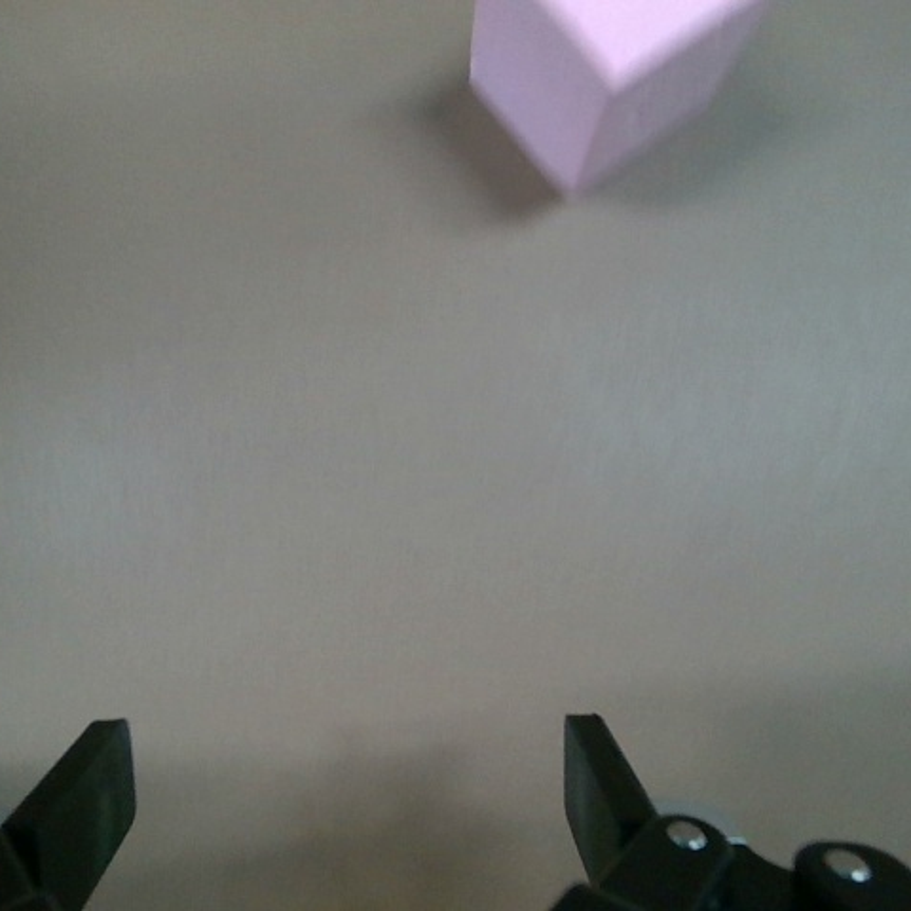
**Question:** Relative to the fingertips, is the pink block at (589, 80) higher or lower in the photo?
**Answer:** higher

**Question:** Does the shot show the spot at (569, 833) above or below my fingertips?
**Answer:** below

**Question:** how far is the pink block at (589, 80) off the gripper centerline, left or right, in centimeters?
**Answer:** right 6.3 centimeters

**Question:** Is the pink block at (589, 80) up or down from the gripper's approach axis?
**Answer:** up

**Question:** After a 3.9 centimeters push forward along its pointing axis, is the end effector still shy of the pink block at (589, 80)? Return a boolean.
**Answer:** true

